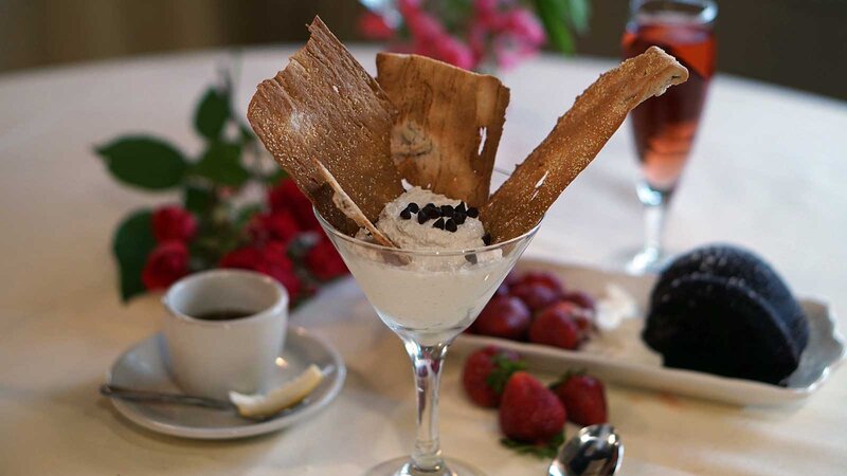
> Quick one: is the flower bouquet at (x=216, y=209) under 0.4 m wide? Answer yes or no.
yes
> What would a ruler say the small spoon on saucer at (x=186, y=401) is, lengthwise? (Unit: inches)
4.3 in or so.
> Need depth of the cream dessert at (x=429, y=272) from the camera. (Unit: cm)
Somewhere near 65.2 cm.
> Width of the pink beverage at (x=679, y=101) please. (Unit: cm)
roughly 5.7 cm
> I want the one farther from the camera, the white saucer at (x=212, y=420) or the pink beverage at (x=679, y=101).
Farther: the pink beverage
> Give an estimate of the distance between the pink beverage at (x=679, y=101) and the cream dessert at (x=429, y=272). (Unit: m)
Best guess: 0.314 m.
